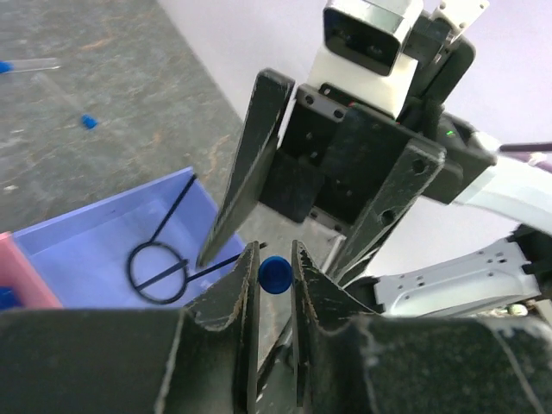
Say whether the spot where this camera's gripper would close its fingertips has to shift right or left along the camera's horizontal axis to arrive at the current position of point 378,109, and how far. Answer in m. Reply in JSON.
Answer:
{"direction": "right", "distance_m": 0.059}

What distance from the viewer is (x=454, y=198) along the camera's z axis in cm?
29.3

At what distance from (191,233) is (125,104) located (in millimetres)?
228

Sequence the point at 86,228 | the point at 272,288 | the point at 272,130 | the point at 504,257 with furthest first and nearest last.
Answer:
the point at 504,257
the point at 86,228
the point at 272,130
the point at 272,288

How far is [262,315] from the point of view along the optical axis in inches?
20.59

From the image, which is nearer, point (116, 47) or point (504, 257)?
point (504, 257)

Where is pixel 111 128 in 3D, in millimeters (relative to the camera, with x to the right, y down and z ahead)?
(-241, -114, 477)

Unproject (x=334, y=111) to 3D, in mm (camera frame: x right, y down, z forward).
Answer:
(32, -58, 204)

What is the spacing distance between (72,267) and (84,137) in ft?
0.597

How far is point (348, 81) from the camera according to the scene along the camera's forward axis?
0.652 ft

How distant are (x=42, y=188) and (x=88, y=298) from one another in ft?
0.436

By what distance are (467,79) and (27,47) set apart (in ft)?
2.303

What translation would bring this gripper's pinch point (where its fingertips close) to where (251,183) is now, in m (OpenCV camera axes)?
(-0.017, -0.034, 0.061)

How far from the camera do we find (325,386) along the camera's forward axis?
0.054 m

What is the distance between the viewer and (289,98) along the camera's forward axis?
19.4 centimetres

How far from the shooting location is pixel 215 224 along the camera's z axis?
7.77 inches

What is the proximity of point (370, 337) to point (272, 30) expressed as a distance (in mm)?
789

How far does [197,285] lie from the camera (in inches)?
17.85

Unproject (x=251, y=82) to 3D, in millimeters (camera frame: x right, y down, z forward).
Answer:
(-68, -290, 775)

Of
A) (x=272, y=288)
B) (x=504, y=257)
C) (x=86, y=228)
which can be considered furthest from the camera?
(x=504, y=257)

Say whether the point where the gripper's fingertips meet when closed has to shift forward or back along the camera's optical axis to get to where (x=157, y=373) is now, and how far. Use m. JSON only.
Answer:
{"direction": "back", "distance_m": 0.116}

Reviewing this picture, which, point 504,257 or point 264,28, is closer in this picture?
point 504,257

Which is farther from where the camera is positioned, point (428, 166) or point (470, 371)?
point (428, 166)

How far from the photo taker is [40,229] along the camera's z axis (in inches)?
10.90

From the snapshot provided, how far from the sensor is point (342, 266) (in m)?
0.189

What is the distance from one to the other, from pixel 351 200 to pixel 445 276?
1.016ft

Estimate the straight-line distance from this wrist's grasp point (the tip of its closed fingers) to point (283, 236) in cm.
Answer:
52.2
